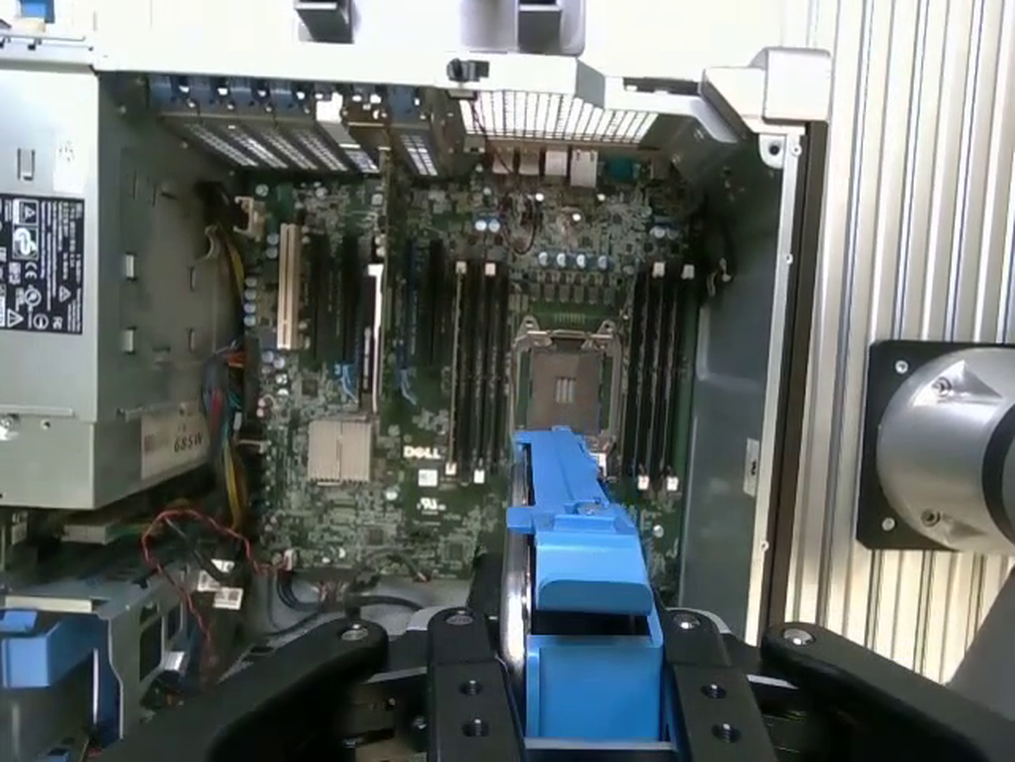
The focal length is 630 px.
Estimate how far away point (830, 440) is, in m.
0.488
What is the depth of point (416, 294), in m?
0.447
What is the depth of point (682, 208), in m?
0.445
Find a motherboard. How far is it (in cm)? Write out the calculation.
Position in the image: (432, 318)
Opposite edges: (248, 373), (690, 373)
Size in pixels = 690 − 248 = 442 px
Real size ≈ 31.7 cm
Depth = focal length × real size ÷ size in pixels = 630 × 31.7 ÷ 442 = 45.2 cm
